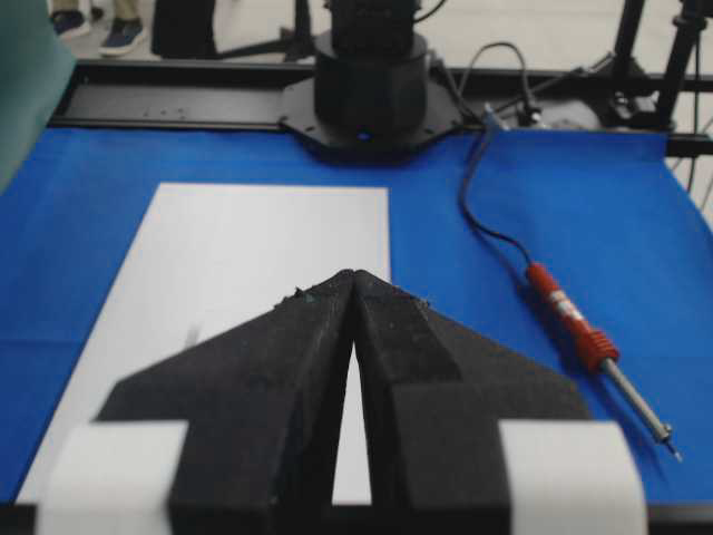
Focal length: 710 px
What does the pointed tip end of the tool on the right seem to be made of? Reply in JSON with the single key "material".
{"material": "metal"}

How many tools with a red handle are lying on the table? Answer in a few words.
Just one

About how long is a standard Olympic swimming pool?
A standard Olympic swimming pool is 50 metres long.

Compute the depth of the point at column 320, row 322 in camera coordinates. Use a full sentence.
Seen from the camera, the point at column 320, row 322 lies at a depth of 0.108 metres.

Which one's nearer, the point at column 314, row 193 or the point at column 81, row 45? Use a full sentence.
Weighing the point at column 314, row 193 against the point at column 81, row 45 for camera distance, the nearer is the point at column 314, row 193.

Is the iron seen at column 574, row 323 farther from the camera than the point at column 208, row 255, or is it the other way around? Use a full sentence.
As for the iron seen at column 574, row 323 and the point at column 208, row 255, the farther away is the point at column 208, row 255.

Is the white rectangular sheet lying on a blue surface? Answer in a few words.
Yes, it is

